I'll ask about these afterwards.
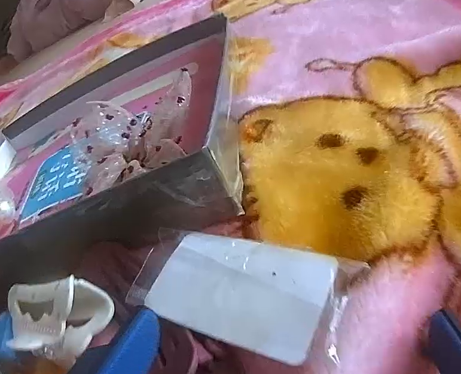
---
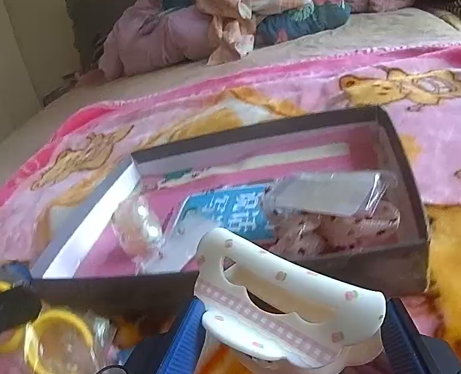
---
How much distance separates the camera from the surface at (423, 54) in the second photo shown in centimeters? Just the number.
62.6
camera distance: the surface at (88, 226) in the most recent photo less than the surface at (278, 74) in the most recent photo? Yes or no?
Yes.
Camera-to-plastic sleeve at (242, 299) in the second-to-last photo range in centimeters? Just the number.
11.9
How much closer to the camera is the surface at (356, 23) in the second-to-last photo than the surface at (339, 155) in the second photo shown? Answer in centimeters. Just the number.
7.2
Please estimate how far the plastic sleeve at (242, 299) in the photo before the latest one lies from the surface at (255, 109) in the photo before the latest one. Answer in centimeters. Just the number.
14.6
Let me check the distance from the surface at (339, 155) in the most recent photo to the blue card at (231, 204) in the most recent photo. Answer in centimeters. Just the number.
12.2
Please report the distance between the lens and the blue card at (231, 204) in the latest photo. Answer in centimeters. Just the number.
33.2
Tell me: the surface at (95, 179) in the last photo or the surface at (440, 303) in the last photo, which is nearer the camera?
surface at (440, 303) in the last photo
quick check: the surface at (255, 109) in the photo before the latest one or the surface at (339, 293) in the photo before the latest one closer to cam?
surface at (339, 293) in the photo before the latest one
